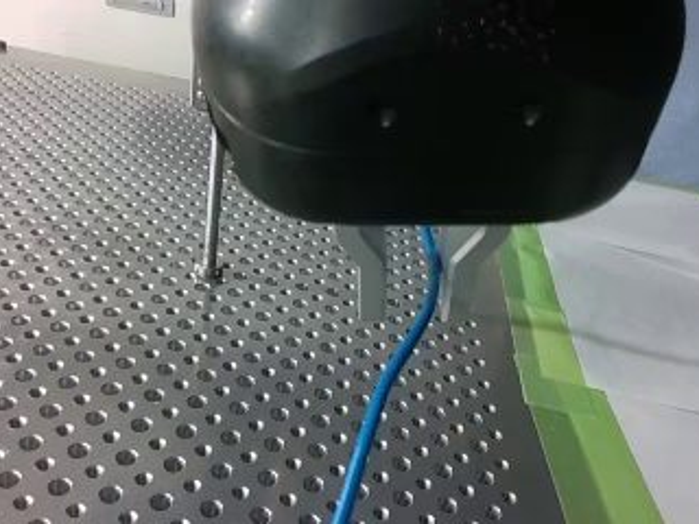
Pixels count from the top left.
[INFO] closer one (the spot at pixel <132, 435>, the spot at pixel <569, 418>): spot at pixel <132, 435>
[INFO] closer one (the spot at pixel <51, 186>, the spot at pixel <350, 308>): spot at pixel <350, 308>
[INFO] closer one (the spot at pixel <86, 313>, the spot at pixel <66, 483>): spot at pixel <66, 483>
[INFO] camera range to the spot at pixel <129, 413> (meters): 0.303
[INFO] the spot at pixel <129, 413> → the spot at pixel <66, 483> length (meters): 0.044
